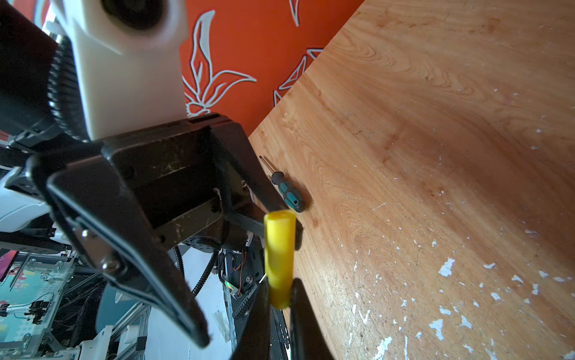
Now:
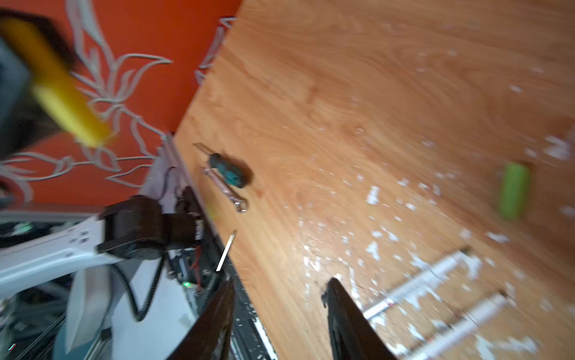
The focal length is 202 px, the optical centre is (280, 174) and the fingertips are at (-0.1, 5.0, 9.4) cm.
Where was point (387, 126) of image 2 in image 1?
[478, 198]
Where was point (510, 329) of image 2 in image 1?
out of view
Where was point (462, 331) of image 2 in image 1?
out of view
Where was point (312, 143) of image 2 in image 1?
[382, 190]
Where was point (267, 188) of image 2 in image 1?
[324, 220]
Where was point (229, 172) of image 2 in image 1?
[290, 194]
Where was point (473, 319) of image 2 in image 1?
out of view
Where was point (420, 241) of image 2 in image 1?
[503, 341]
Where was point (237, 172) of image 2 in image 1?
[298, 196]
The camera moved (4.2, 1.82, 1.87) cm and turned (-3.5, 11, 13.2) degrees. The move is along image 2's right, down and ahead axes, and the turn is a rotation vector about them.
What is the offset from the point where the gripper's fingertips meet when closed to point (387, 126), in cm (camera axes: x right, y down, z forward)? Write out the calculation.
Same point in image 1: (478, 198)
Lens distortion: small
Corrected for the turn = (478, 198) rotated by (3.5, -11, -13.2) degrees = (413, 148)
Parallax in x = 413 - 387 = 26 px
Pixels from centre = 413 - 280 = 133 px
Depth = (focal length · move right - pixels from centre · move ahead) / parallax = (202 · 4.2 - 133 · 1.87) / 26 = (848.4 - 248.71) / 26 = 599.69 / 26 = 23.1 cm
Right of the camera ≈ 12.3 cm
Down from the camera ≈ -5.1 cm
From the fingertips = (right, down, depth) - fingertips = (12.3, -5.1, 23.1) - (-0.1, 5.0, 9.4) = (12.4, -10.1, 13.7) cm
Would closing now pinch that exact spot? no
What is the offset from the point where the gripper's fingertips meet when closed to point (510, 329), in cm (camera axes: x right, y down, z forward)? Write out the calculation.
Same point in image 1: out of view, so can't triangulate
Depth by eye ≈ 15.8 cm
Right of the camera ≈ 18.0 cm
Down from the camera ≈ 11.4 cm
From the fingertips = (right, down, depth) - fingertips = (18.0, 11.4, 15.8) - (-0.1, 5.0, 9.4) = (18.1, 6.4, 6.4) cm
Would closing now pinch that exact spot? no
